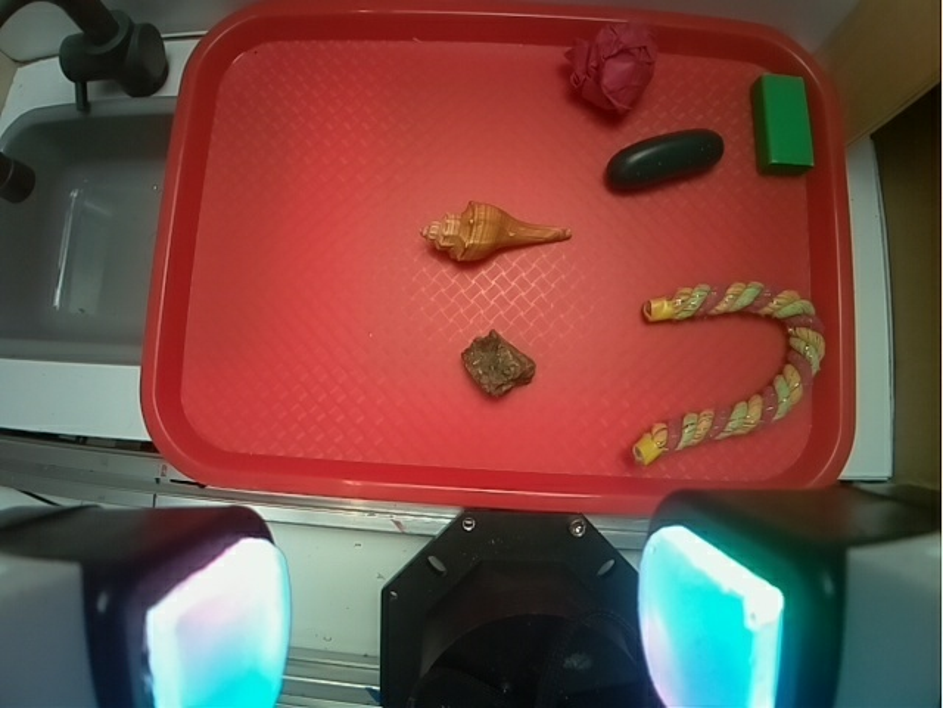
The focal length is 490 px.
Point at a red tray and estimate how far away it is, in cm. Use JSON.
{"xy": [208, 295], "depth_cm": 29.3}
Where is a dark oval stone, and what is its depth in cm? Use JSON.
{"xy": [662, 161], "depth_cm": 27.4}
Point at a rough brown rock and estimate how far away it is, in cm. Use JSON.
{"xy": [497, 365], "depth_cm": 27.0}
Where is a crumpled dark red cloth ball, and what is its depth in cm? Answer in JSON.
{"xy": [612, 67], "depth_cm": 26.3}
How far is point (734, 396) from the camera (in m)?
0.276
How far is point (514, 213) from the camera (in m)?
0.292
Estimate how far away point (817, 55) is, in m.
0.289
